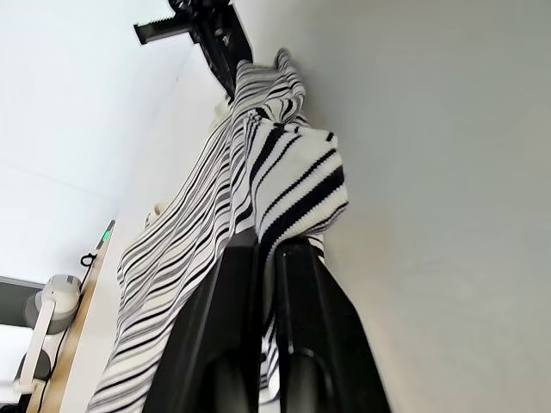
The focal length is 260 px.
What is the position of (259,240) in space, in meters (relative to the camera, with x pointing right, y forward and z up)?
(-0.005, 0.077, -0.006)

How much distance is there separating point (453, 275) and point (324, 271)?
8.4cm

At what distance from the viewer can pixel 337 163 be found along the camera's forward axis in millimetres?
80

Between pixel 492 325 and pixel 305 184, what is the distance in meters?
0.096

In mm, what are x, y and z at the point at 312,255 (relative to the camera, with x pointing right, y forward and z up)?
(9, 68, -9)

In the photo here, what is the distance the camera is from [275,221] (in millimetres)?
77

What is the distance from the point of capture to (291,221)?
0.076m

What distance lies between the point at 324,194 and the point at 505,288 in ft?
0.290

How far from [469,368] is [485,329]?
0.054ft

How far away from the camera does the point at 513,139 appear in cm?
11.7

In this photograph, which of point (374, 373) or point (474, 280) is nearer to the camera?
point (374, 373)

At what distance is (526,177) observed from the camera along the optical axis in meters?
0.110

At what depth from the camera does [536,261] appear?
0.326ft

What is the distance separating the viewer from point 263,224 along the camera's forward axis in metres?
0.078

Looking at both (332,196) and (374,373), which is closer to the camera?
(374,373)

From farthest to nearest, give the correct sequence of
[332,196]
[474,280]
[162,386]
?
1. [474,280]
2. [332,196]
3. [162,386]

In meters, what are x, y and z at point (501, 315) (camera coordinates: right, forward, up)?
(0.088, 0.102, -0.037)

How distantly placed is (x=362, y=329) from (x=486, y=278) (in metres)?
0.085

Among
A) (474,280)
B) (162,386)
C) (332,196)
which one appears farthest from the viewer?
(474,280)

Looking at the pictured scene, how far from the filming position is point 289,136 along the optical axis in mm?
87

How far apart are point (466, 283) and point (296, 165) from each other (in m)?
0.093

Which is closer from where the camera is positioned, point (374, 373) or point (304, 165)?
point (374, 373)

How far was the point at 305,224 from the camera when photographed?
7.6cm
